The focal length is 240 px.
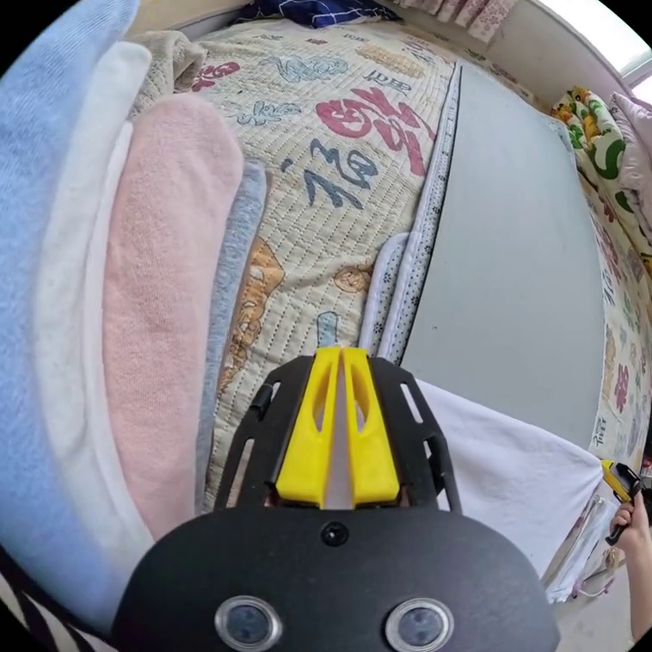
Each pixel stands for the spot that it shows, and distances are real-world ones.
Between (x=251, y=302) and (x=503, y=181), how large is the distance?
481mm

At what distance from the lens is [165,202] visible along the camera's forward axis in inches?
4.28

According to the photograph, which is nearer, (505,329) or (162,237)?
(162,237)

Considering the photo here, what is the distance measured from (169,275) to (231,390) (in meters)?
0.153

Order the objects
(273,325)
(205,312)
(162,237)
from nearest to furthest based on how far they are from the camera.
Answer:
(162,237), (205,312), (273,325)

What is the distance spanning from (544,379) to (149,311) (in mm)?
464

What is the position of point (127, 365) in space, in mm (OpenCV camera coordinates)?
(-105, 18, 101)

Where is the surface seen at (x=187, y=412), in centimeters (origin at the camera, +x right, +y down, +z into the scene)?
(-8.5, 5.1, 12.9)

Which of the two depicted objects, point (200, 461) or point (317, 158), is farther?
point (317, 158)

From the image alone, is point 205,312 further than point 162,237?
Yes

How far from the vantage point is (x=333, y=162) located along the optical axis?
0.955ft

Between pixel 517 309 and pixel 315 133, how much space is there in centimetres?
38.4

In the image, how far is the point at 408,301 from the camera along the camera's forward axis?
0.259 metres

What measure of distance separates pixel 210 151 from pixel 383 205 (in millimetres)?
230

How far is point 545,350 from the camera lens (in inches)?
10.91

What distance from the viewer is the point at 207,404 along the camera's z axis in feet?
0.578

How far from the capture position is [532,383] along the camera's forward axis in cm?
26.3

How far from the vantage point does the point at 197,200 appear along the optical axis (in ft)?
0.424

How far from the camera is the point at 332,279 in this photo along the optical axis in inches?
10.72

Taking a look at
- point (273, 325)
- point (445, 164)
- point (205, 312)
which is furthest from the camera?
point (445, 164)

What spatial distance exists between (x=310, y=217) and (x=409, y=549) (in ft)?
1.011

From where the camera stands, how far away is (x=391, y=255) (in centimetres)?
27.8

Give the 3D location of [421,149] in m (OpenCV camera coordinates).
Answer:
(0.152, -0.297, 0.323)
